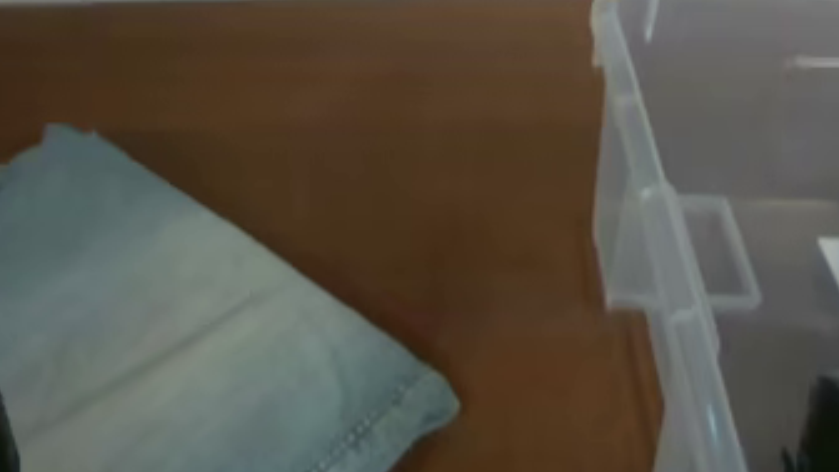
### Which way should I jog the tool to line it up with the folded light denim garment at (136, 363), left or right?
Pretty sure it's left.

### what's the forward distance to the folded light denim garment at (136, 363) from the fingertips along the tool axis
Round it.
Estimated 0.19 m.

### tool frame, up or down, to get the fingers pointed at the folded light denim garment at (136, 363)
The gripper should go down.

